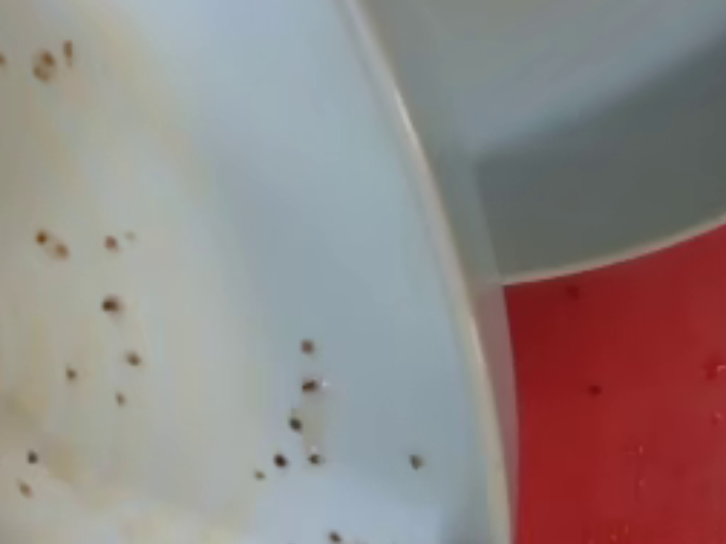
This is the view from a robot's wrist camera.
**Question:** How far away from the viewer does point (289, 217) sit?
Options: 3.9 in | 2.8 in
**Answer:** 3.9 in

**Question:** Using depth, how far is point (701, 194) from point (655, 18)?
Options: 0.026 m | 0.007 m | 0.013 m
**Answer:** 0.026 m

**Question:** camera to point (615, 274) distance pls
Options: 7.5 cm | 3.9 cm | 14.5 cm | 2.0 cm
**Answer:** 14.5 cm

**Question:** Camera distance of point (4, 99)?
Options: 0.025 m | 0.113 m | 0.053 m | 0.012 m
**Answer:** 0.113 m

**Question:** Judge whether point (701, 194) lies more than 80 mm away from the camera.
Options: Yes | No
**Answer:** Yes

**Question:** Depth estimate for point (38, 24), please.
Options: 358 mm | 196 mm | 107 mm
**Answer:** 107 mm

